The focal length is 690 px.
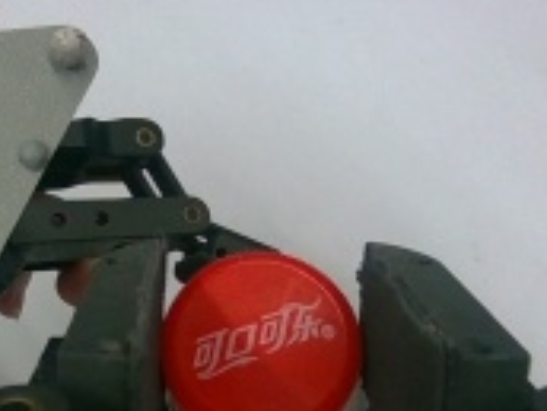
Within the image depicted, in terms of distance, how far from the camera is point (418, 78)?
35.4 centimetres

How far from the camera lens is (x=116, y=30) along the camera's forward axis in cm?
37.1

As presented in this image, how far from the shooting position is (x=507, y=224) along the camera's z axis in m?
0.32

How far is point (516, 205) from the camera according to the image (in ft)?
1.06

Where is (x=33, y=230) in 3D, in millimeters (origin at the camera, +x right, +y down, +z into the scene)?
(-53, 6, 149)

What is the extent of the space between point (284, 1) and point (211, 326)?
0.29m

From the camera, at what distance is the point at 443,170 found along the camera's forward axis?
13.07 inches

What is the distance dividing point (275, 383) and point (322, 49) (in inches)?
10.93

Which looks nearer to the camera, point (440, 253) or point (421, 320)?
point (421, 320)

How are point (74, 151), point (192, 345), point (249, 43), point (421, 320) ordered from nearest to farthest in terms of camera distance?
point (421, 320) < point (192, 345) < point (74, 151) < point (249, 43)

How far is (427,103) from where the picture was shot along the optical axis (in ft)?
1.14

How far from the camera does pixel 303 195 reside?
1.075 feet

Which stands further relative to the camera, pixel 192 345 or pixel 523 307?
pixel 523 307

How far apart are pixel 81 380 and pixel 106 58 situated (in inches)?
12.42

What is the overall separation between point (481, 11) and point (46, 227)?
28.8 cm

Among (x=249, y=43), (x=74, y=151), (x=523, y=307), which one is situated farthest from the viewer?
(x=249, y=43)

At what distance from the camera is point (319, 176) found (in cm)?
33.2

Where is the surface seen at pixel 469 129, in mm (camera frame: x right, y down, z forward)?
(91, -35, 341)

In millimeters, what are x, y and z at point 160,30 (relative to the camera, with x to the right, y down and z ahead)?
(-61, -92, 370)

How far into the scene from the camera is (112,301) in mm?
82

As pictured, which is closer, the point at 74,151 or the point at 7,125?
the point at 7,125

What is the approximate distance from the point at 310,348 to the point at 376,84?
0.854 feet
